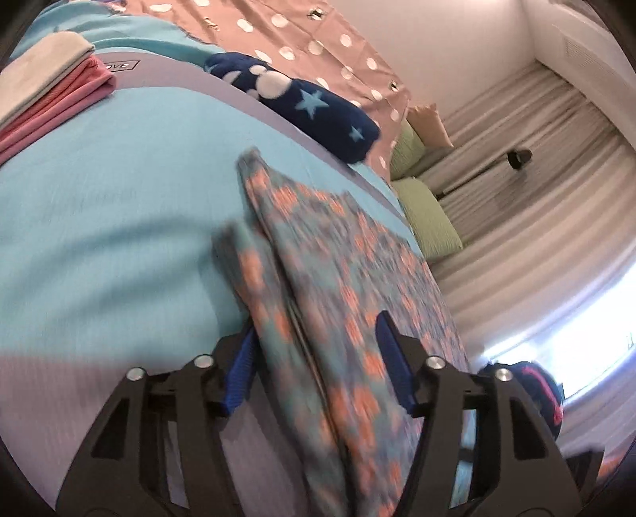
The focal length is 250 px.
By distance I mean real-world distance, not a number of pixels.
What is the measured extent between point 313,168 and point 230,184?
0.480ft

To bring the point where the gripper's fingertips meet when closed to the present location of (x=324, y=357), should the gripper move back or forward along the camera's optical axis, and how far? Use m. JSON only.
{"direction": "back", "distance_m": 0.031}

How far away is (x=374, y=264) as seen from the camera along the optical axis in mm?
255

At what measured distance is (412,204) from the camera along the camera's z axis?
133.7cm

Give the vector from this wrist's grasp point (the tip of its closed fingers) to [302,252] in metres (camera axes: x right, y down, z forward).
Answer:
(-0.009, -0.035, 0.014)

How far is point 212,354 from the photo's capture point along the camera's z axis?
0.078 m

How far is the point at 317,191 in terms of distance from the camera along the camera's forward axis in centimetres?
24.6

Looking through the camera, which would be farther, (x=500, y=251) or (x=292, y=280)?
(x=500, y=251)

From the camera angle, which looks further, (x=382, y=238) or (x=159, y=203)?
(x=382, y=238)

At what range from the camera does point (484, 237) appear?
4.128ft

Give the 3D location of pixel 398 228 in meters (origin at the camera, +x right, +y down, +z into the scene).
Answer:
(0.167, -0.049, 0.485)

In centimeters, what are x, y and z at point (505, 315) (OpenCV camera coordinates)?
(110.8, 37.7, 110.2)

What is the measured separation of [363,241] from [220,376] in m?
0.217

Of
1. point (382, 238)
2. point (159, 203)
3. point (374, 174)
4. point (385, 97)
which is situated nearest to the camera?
point (159, 203)

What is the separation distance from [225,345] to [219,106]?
0.233 m

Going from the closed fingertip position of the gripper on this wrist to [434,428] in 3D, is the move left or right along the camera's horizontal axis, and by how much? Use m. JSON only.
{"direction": "right", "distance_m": 0.031}

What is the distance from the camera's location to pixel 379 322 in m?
0.110

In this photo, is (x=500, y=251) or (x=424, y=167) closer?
(x=500, y=251)

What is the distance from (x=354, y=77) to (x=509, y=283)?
4.641ft

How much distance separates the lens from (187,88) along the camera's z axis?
194 millimetres

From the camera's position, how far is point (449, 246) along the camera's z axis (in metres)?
1.208

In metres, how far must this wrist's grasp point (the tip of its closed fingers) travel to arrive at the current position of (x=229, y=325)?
0.048

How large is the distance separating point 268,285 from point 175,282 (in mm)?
44

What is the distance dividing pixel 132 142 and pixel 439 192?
1.736 meters

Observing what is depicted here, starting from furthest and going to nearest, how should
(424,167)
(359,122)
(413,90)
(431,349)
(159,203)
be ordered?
(424,167) > (413,90) > (359,122) > (431,349) > (159,203)

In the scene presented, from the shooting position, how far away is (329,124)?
0.385 m

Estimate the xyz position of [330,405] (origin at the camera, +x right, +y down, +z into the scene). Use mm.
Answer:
(5, 65, 90)
